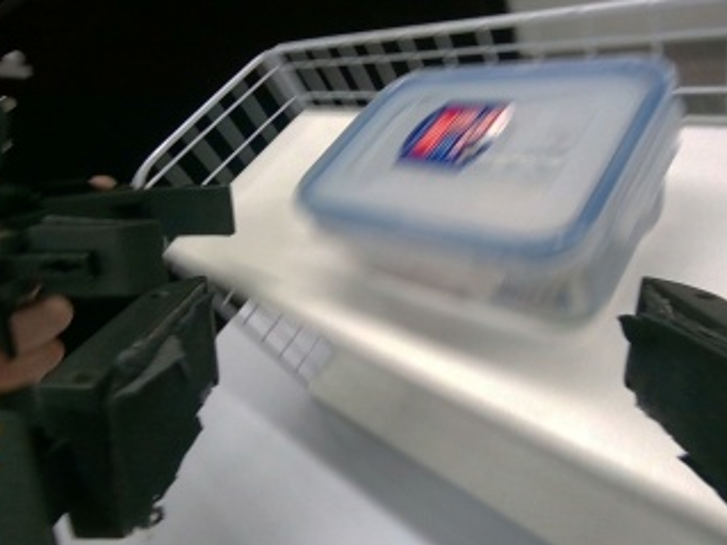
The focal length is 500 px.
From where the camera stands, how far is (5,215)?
206 millimetres

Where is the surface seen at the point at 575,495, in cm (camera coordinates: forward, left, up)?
(30.3, -13.2, -13.9)

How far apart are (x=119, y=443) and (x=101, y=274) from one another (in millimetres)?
111

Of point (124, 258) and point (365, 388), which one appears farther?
point (365, 388)

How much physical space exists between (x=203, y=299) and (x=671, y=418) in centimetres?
8.1

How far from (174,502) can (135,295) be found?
14.53 inches

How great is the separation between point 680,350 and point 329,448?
0.378 meters

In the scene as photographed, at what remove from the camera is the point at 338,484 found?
39.4cm

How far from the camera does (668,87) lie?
163 mm

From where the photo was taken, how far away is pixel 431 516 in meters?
0.346

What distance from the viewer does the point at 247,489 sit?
428 mm

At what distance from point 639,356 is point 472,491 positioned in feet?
0.947

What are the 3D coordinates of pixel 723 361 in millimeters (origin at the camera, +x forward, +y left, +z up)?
(66, -50, -12)

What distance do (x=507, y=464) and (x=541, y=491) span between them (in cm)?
2.9

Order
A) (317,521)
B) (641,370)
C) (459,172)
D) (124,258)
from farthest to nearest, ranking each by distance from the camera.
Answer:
1. (317,521)
2. (459,172)
3. (124,258)
4. (641,370)

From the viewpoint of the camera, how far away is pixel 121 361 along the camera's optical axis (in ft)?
0.217

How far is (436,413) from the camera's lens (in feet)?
1.265

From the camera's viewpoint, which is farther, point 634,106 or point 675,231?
point 675,231

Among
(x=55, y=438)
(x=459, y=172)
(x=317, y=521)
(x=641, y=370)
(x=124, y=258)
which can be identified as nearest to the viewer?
(x=55, y=438)

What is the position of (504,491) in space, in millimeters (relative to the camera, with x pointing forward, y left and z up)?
(327, -94, -146)

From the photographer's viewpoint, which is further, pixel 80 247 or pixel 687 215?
pixel 687 215

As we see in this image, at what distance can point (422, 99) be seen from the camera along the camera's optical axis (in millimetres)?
226

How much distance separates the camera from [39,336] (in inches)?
7.64
